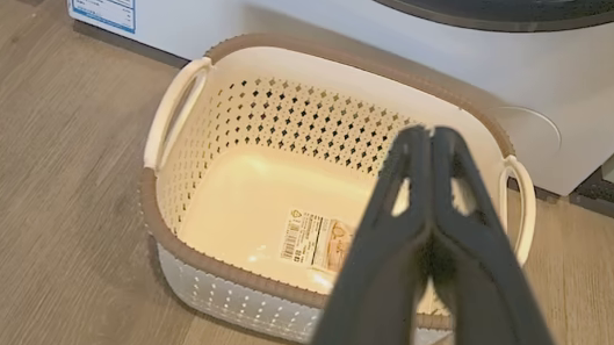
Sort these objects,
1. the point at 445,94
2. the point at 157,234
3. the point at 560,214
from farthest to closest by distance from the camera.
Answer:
1. the point at 560,214
2. the point at 445,94
3. the point at 157,234

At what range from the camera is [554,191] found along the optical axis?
66.7 cm

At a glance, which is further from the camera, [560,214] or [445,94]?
[560,214]

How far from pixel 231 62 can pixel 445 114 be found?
0.695ft

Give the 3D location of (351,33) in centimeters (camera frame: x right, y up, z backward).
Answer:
(4.1, 13.6, -55.6)

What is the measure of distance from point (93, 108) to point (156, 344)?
0.854ft

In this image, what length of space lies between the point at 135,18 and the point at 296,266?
31.4 cm

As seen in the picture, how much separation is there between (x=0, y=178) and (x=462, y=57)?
448 millimetres

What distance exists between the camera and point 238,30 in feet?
1.994

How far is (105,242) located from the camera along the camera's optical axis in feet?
1.895

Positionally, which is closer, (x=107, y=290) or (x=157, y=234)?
(x=157, y=234)

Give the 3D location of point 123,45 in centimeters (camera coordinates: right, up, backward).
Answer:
(-21.2, 14.9, -70.6)

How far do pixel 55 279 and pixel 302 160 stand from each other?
0.798ft

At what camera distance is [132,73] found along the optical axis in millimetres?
685

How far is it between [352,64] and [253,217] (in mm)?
183

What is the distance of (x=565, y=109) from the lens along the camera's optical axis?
549mm

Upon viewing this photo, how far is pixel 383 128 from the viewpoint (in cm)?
59.8

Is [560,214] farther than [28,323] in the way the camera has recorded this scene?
Yes

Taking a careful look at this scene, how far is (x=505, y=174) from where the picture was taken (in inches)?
20.47

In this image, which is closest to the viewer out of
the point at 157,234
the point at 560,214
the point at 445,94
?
the point at 157,234

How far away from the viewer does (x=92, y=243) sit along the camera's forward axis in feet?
1.885

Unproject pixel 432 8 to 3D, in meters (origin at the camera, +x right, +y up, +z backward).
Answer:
(0.101, 0.133, -0.449)

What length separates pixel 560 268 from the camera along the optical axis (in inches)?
25.41
